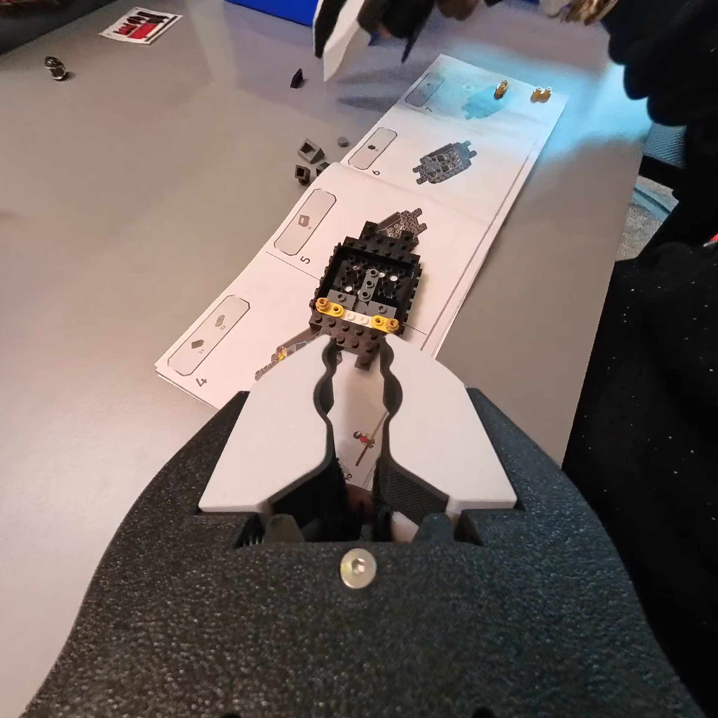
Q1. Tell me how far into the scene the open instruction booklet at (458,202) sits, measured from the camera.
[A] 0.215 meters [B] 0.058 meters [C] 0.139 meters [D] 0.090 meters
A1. A

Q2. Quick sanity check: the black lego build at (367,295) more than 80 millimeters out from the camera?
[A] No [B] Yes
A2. B

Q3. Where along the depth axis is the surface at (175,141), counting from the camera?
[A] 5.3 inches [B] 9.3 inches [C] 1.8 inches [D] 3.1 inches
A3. B

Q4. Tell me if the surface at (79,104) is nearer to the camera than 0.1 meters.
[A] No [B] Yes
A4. A

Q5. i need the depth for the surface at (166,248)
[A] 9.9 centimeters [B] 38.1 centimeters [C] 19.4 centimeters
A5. C

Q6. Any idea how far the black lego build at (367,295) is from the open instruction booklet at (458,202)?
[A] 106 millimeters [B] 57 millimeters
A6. A

